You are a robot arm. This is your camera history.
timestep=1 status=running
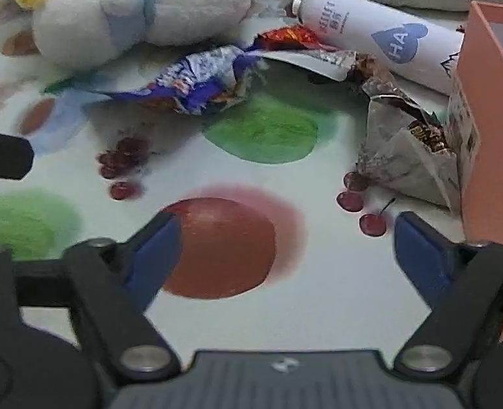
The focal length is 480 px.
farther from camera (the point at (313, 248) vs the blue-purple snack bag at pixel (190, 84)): blue-purple snack bag at pixel (190, 84)
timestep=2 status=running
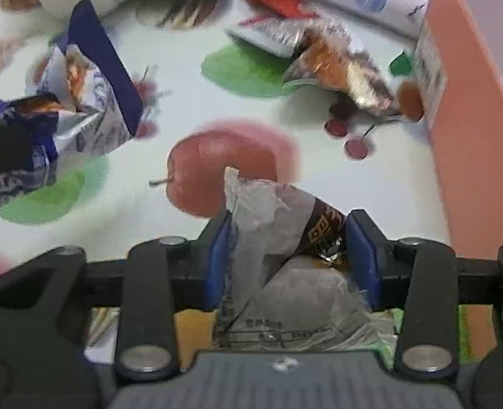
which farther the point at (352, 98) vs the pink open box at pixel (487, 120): point at (352, 98)
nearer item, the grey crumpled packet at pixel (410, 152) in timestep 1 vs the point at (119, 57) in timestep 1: grey crumpled packet at pixel (410, 152) in timestep 1
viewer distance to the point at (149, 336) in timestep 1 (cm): 6.8
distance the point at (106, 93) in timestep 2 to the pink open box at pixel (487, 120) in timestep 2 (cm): 21.1
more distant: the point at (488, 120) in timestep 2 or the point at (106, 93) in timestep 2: point at (488, 120) in timestep 2
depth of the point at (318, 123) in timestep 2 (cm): 38.5
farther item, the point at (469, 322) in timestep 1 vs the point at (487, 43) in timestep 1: point at (487, 43) in timestep 1
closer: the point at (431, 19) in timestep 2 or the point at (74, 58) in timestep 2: point at (74, 58) in timestep 2
